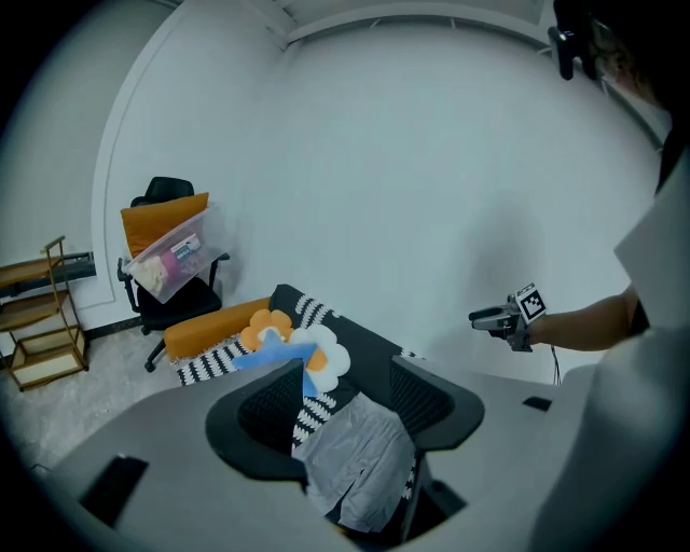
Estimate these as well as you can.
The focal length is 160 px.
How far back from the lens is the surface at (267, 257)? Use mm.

1061 mm or so.

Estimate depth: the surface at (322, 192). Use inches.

Maybe 32.7 in.

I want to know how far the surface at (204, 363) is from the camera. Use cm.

Its depth is about 55.4 cm.

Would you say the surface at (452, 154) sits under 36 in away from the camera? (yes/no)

Yes.

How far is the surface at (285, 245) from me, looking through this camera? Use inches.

Its depth is about 38.6 in.

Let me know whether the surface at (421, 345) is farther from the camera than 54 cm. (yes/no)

Yes.

